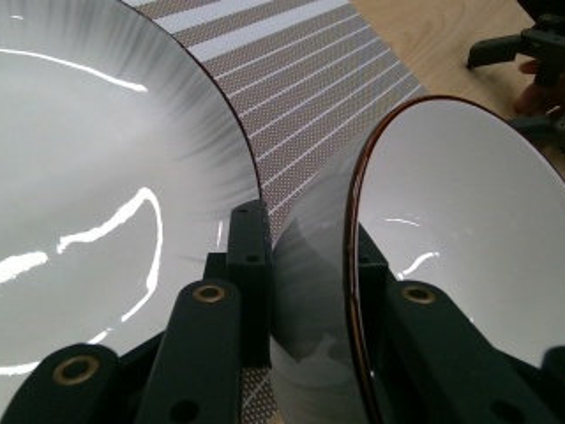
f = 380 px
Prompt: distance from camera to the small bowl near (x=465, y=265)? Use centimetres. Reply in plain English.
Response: The camera is separated from the small bowl near (x=465, y=265) by 18.2 cm.

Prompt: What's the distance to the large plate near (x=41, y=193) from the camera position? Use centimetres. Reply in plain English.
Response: The large plate near (x=41, y=193) appears at a camera distance of 14.1 cm.

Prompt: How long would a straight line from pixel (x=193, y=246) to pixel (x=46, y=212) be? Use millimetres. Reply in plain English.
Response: Measured point to point, pixel (x=193, y=246) and pixel (x=46, y=212) are 57 mm apart.

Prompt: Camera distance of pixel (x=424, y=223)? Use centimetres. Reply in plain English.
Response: In this image, the depth of pixel (x=424, y=223) is roughly 18.1 cm.

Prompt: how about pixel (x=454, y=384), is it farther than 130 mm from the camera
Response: no

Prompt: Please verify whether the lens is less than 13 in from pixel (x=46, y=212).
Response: yes

